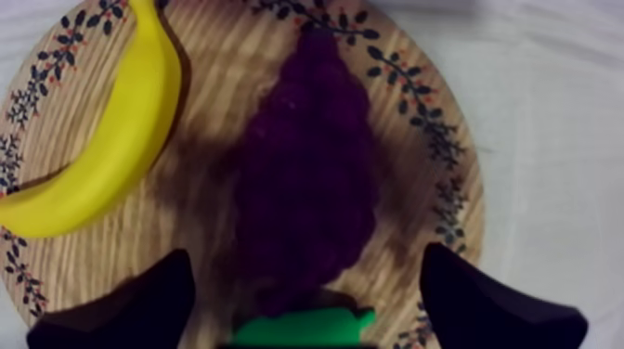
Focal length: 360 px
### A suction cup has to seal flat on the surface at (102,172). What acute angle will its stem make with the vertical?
About 2°.

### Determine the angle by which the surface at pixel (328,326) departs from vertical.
About 13°.

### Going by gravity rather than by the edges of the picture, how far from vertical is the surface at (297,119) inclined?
About 70°.

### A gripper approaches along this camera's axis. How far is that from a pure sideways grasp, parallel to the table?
About 77°.

